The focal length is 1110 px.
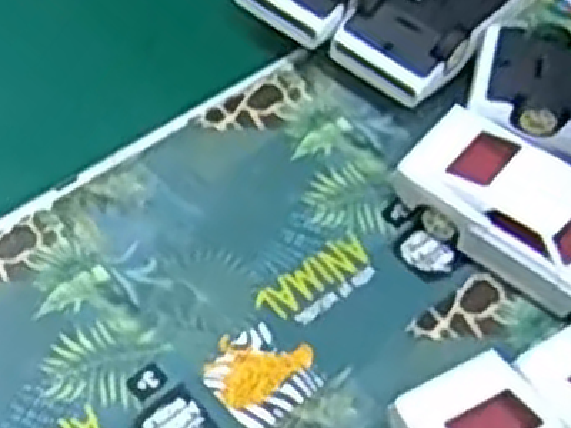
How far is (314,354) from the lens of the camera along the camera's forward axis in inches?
18.15

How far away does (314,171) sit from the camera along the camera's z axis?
51.9cm

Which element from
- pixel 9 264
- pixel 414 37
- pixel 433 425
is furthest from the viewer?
pixel 414 37

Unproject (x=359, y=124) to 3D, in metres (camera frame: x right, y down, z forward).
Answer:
(0.034, -0.042, 0.541)

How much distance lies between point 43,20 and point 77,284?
155 mm

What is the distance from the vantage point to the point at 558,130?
518 mm

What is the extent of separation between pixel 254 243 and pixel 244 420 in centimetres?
8.7

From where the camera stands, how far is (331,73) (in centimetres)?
55.9

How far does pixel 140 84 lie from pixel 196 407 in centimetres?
17.1

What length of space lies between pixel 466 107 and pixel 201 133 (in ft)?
0.398

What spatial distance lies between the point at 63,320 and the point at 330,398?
0.114 m

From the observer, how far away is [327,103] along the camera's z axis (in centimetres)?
54.6

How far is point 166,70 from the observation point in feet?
1.773

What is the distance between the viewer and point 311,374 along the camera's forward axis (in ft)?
1.495

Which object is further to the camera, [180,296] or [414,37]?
[414,37]

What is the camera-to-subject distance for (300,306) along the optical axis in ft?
1.557

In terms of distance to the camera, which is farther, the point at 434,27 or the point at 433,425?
the point at 434,27

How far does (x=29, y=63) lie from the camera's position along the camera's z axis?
52.9 centimetres

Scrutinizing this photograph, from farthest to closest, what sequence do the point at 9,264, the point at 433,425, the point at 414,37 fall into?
the point at 414,37
the point at 9,264
the point at 433,425

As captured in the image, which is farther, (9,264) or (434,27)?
(434,27)

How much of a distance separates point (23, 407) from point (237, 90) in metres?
0.195

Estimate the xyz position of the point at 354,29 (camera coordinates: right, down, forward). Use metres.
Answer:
(0.031, -0.086, 0.533)

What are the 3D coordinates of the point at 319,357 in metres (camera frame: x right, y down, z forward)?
(0.014, 0.059, 0.461)
